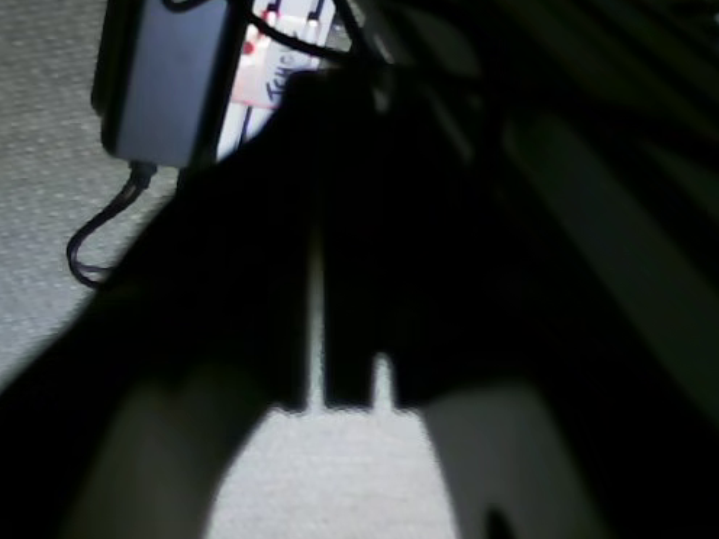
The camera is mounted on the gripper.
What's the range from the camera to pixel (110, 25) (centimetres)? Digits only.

56.5

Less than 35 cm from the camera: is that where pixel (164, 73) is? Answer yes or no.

no

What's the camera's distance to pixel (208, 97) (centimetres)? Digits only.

58.3

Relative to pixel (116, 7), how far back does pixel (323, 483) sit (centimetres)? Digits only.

43.0

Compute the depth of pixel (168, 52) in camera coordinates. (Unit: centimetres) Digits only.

55.6

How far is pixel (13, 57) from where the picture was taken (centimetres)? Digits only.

60.2

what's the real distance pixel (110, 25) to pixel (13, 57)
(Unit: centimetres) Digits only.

9.6

